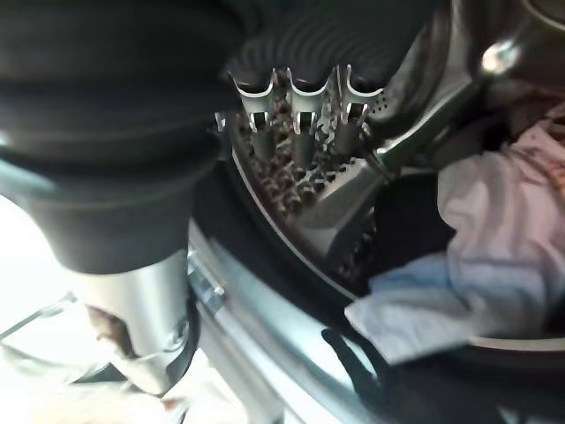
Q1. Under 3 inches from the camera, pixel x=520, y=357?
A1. No.

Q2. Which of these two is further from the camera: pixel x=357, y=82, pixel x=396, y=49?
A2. The farther one is pixel x=357, y=82.

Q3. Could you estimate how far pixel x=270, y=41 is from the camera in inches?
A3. The depth is 2.7 inches.

